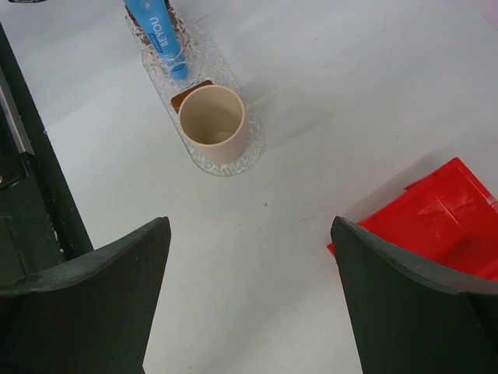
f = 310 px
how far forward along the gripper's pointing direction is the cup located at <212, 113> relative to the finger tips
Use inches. 9.9 inches
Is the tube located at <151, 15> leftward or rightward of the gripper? left
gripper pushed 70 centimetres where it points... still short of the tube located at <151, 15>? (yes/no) no
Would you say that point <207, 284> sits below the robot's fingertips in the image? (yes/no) yes
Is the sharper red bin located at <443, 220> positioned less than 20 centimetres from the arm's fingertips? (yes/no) no
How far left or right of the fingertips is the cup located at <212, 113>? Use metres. 0.053 metres left
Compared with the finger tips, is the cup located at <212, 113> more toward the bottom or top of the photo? top
